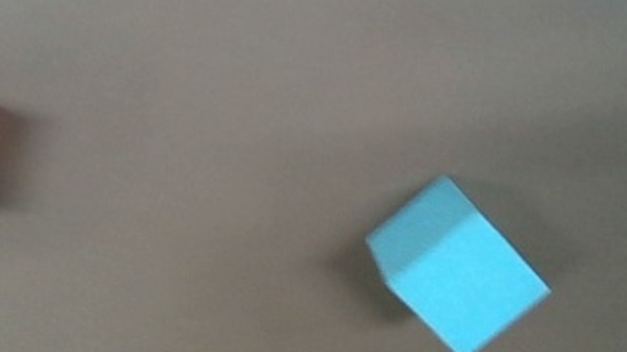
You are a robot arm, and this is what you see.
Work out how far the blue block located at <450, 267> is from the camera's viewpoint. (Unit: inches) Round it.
Roughly 15 inches
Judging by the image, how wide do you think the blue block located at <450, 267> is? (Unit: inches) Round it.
Roughly 3 inches
